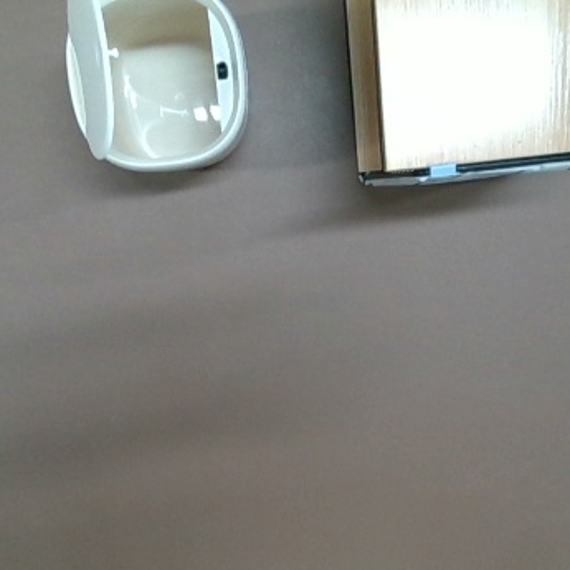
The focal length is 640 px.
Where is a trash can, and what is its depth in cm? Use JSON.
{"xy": [159, 78], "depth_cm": 59.0}
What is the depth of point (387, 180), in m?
0.476
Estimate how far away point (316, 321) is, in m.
0.656
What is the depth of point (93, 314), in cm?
65.0
